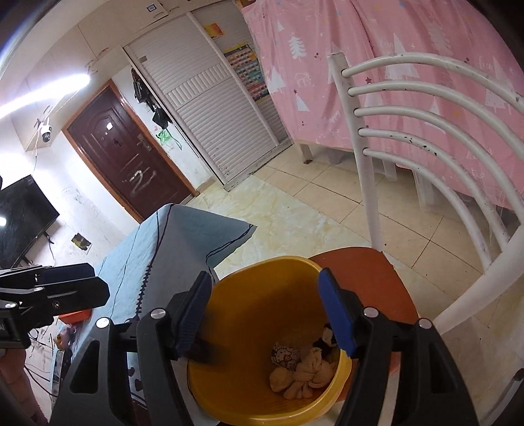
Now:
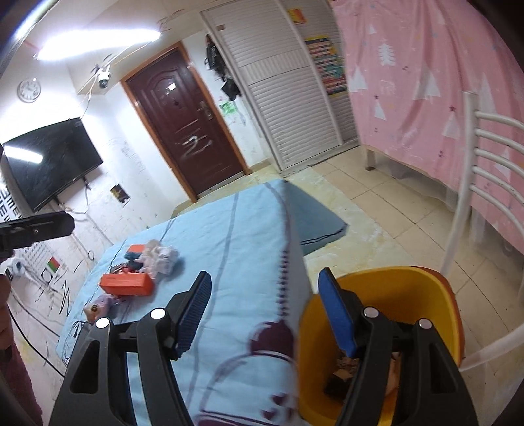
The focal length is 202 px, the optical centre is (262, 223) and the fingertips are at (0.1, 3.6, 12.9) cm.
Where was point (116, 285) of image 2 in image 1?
[68, 314]
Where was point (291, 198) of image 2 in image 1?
[180, 218]
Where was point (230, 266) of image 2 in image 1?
[123, 284]
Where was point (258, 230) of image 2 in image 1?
[140, 253]
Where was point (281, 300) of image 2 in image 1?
[138, 304]
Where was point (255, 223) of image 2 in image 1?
[141, 247]
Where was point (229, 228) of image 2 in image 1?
[128, 255]
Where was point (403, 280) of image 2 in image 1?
[284, 270]
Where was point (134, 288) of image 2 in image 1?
[80, 315]
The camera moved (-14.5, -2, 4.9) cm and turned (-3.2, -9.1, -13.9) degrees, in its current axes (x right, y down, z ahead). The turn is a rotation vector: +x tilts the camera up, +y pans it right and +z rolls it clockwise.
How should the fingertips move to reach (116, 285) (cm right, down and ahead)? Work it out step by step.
Match in image 1: (68, 314)
Lens distortion: too large to triangulate
Depth by eye ≈ 22.7 cm
Right of the camera ≈ -21.4 cm
Down from the camera ≈ 9.0 cm
Offset = (right, down, depth) − fingertips = (-21.4, 9.0, 22.7) − (0.1, 3.6, 12.9) = (-21.5, 5.4, 9.8) cm
Between the fingers? no
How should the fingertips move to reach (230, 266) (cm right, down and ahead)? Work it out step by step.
Match in image 1: (123, 284)
Lens distortion: too large to triangulate
Depth by eye ≈ 22.4 cm
Right of the camera ≈ -3.7 cm
Down from the camera ≈ 4.9 cm
Offset = (right, down, depth) − fingertips = (-3.7, 4.9, 22.4) − (0.1, 3.6, 12.9) = (-3.8, 1.3, 9.5) cm
Between the fingers? no
